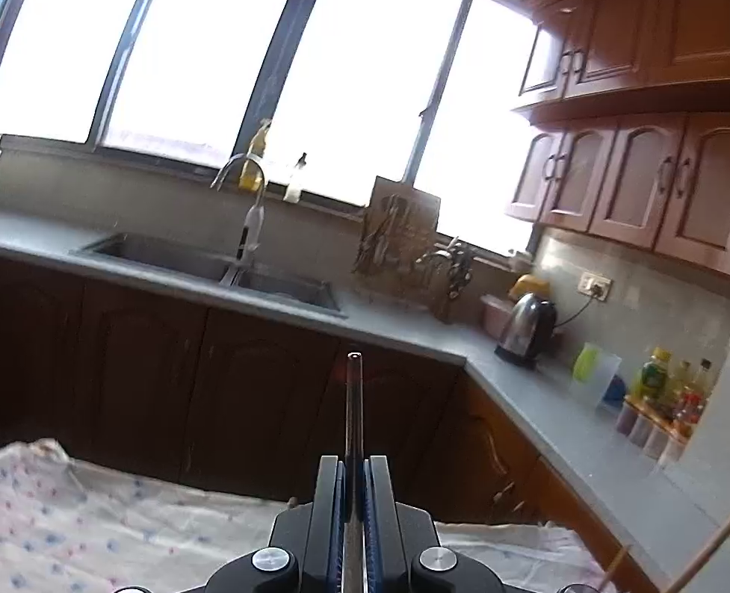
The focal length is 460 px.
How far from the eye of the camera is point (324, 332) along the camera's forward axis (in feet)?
3.912

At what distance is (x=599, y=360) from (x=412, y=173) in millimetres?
1088

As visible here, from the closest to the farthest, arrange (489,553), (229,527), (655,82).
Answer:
1. (229,527)
2. (489,553)
3. (655,82)

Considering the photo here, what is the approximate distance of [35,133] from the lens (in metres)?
1.516

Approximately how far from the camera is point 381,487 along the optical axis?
9.8 centimetres

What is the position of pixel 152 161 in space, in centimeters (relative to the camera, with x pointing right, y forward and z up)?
(-80.8, 159.4, 54.1)

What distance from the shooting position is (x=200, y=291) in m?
1.100

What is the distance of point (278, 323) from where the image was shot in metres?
1.165

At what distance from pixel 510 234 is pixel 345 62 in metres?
1.042

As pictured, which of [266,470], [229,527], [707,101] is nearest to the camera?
[229,527]

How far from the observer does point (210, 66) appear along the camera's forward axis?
163.4 cm

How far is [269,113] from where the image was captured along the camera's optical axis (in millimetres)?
1699

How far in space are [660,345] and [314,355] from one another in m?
1.046

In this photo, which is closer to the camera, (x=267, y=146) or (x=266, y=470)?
(x=266, y=470)

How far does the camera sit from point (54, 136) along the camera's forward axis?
60.39 inches

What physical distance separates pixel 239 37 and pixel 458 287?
4.375ft

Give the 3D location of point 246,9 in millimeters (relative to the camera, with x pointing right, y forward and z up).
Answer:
(-473, 1600, 1212)

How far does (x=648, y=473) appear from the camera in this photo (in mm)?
804

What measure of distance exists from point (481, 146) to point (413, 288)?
2.558 feet

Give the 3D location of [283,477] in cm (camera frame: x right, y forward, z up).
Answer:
(-24.4, 128.3, -53.7)

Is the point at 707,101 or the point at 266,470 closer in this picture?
the point at 707,101

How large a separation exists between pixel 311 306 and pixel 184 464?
0.601 m
